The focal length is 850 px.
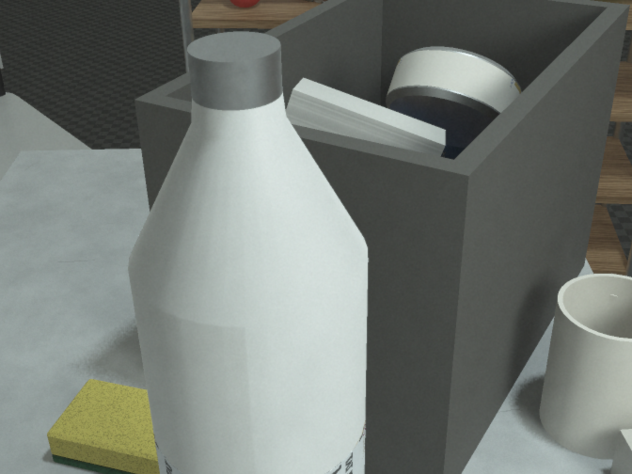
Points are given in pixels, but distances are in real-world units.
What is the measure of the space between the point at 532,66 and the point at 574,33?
4.0 centimetres

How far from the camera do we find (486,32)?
2.155ft

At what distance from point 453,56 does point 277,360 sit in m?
0.308

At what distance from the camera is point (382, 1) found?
2.260 feet

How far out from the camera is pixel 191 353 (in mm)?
284

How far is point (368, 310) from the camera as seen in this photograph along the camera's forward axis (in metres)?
0.458

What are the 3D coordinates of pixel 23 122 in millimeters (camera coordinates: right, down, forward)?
(-525, -206, 1501)

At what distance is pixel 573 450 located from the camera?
0.539 metres

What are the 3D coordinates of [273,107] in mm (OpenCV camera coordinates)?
(-14, -42, 271)

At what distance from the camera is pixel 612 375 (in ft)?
1.640

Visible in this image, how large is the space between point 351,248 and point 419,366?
0.590 ft

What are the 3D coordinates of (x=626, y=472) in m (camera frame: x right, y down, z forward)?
(0.181, 0.137, 0.501)

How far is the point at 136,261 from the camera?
29.5cm

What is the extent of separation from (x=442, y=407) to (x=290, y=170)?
0.231m

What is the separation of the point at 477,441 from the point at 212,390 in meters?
0.296

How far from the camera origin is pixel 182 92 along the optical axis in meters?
0.493

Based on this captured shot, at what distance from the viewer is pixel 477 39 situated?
2.175ft

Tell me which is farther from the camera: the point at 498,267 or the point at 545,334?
the point at 545,334

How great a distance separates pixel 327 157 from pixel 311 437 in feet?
0.533
